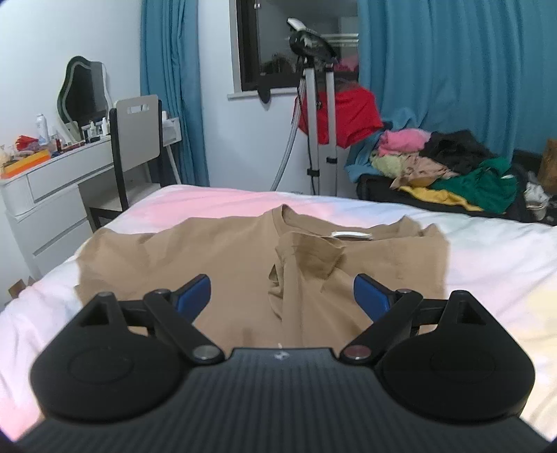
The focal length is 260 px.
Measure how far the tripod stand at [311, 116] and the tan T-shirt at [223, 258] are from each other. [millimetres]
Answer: 721
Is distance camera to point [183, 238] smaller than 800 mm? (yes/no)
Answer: Yes
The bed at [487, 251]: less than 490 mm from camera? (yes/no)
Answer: Yes
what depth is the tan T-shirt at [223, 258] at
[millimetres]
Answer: 321
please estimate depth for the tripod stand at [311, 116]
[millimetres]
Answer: 883
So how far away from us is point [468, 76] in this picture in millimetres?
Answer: 950
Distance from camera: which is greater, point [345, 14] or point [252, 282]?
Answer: point [345, 14]
